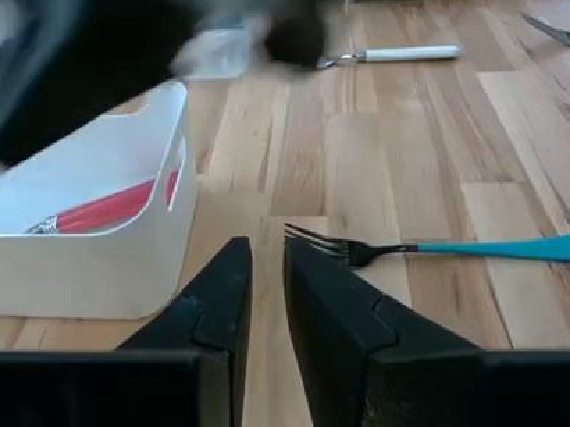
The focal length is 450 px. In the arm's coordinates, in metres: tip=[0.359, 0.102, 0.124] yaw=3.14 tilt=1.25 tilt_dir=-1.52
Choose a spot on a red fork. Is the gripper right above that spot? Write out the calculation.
Red fork: pixel (103, 210)
Where the gripper would land: below the image
Offset right in the image ≈ -0.121 m
Offset up in the image ≈ 0.165 m
Image right, in the arm's axes = (cos(yaw), sin(yaw)) = (cos(3.14), sin(3.14)) = (-1.000, 0.002)
Image up, in the arm's axes = (-sin(yaw), cos(yaw)) = (-0.002, -1.000)
Move = offset right · image right + offset up · image up = -0.121 · (-1.000, 0.002) + 0.165 · (-0.002, -1.000) = (0.121, -0.165) m
Target = tip + move = (0.359, 0.102) + (0.121, -0.165) = (0.480, -0.063) m
Length of the move = √(0.121² + (-0.165)²) = 0.205 m
Lined up (within 0.02 m)? 0.205 ≥ 0.02, so no
